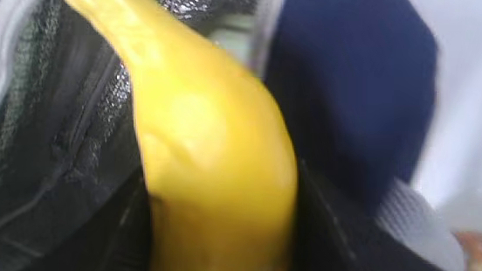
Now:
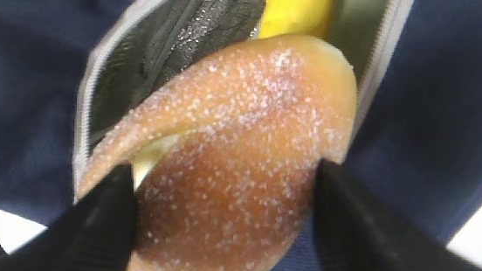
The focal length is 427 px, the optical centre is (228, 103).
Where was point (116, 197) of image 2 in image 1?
on the gripper
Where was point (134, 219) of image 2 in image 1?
on the gripper
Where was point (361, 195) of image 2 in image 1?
on the gripper
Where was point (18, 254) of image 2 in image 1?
on the gripper
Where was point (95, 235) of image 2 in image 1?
on the gripper
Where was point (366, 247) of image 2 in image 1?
on the gripper
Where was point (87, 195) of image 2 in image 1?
on the gripper
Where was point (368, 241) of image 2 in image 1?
on the gripper
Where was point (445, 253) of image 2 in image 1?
on the gripper
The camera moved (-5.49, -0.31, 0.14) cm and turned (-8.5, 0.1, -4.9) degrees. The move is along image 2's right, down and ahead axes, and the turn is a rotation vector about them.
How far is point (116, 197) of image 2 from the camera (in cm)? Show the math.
Same point in image 1: it moves with the camera, so can't triangulate
Depth: about 10.1 cm
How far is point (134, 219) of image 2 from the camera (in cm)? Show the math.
Same point in image 1: it moves with the camera, so can't triangulate
Depth: about 11.8 cm
